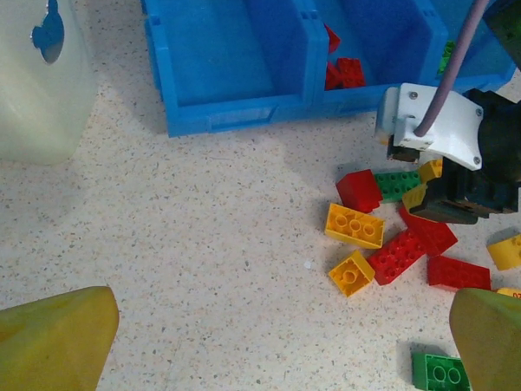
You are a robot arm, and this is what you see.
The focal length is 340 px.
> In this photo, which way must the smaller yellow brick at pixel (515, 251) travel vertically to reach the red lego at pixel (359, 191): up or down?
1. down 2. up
2.
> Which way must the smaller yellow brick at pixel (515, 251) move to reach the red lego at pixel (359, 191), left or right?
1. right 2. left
2.
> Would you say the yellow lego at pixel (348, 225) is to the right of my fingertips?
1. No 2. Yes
2.
